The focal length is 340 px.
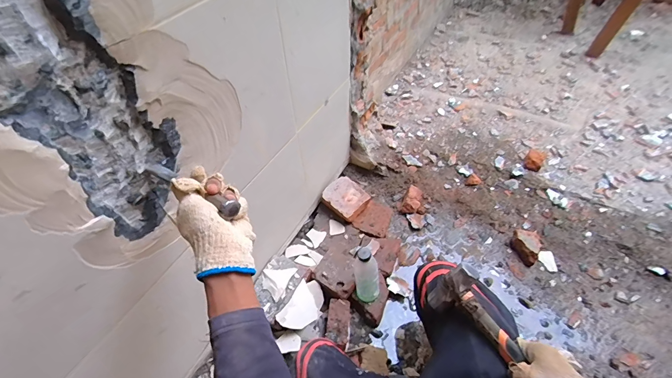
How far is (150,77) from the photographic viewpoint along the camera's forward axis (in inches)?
16.04

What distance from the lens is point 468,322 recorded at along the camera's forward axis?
22.83 inches

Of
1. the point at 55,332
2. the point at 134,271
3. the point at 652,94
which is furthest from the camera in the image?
the point at 652,94

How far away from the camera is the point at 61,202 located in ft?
1.204

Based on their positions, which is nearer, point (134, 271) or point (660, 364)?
point (134, 271)

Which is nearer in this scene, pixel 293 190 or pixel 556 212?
pixel 293 190

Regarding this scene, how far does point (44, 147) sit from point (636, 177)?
142.1 cm

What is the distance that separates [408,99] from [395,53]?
0.237 m

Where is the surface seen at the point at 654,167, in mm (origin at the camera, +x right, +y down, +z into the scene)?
(1013, -67, 1067)

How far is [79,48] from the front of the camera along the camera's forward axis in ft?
1.123

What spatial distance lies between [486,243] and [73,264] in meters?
0.947

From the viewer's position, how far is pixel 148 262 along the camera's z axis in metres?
0.508

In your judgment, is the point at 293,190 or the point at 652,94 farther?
the point at 652,94

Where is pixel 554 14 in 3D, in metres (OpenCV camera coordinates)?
(1.109, -0.886, 1.702)

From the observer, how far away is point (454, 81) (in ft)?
4.710

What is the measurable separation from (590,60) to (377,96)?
98.6cm

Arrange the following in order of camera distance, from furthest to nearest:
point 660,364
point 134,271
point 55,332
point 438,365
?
point 660,364
point 438,365
point 134,271
point 55,332

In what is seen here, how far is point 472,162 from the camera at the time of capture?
1.118 meters

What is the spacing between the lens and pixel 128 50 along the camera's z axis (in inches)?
14.69

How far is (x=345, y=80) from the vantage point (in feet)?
2.902

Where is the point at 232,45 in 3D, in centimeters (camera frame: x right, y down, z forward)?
(-15.5, -21.5, 50.1)

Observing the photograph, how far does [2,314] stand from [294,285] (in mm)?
530

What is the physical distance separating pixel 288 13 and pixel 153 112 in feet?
0.978
